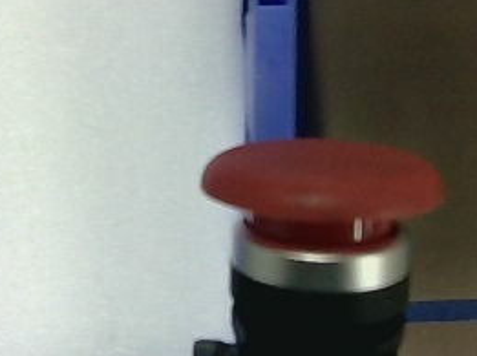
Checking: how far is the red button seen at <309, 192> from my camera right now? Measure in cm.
13.3
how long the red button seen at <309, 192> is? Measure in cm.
3.9
